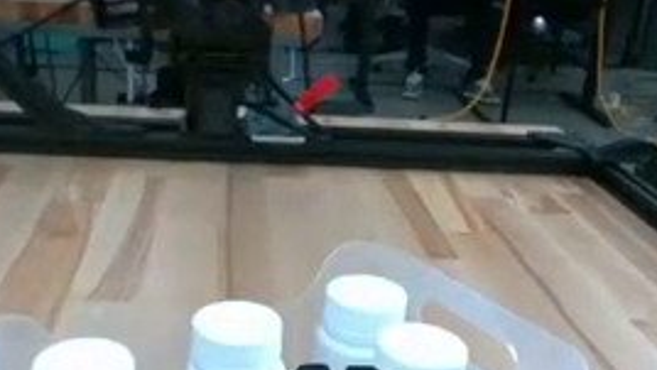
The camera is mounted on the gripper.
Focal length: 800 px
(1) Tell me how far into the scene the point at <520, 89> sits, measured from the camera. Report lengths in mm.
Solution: Around 4607 mm.
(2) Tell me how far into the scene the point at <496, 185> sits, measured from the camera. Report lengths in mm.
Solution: Around 756 mm.
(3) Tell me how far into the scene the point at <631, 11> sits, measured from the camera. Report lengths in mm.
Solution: Around 4359 mm.
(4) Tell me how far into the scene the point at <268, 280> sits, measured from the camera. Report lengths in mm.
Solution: Around 527 mm.
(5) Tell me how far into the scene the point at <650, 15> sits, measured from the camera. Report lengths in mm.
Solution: Around 4440 mm.
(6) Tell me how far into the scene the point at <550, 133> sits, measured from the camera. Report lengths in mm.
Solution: Around 864 mm.
